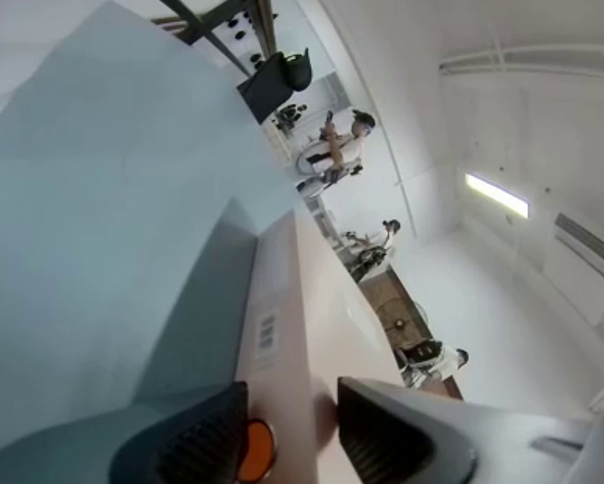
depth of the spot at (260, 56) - 13.4ft
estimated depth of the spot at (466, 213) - 12.7ft
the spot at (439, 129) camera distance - 11.0ft
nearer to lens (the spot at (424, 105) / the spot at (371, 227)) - the spot at (424, 105)
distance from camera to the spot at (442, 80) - 9.7ft
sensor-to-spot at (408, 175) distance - 12.1ft
